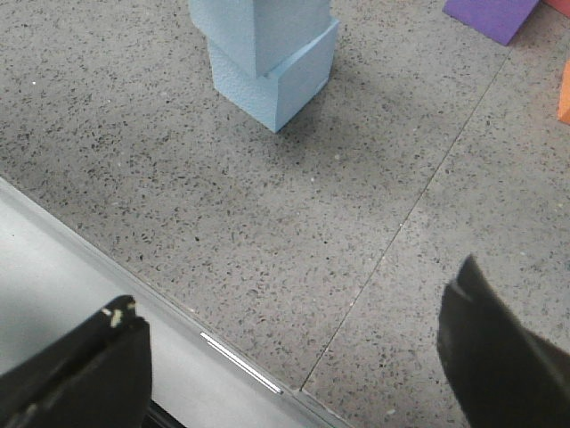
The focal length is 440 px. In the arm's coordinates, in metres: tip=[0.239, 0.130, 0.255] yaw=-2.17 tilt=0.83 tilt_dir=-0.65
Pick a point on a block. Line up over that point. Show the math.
Block: pixel (272, 97)
Where the gripper would land: (281, 380)
Offset right in the image ≈ -0.004 m
Offset up in the image ≈ 0.161 m
Image right, in the arm's axes = (cos(yaw), sin(yaw)) = (cos(-2.17), sin(-2.17)) = (-0.564, -0.826)
Image up, in the arm's axes = (-sin(yaw), cos(yaw)) = (0.826, -0.564)
Move = offset right × image right + offset up × image up = -0.004 × (-0.564, -0.826) + 0.161 × (0.826, -0.564) = (0.135, -0.087) m
Target = tip + move = (0.239, 0.130) + (0.135, -0.087) = (0.374, 0.043) m
Distance to move = √(0.135² + (-0.087)²) = 0.161 m
Lined up before the move (within 0.02 m)? 0.161 ≥ 0.02, so no
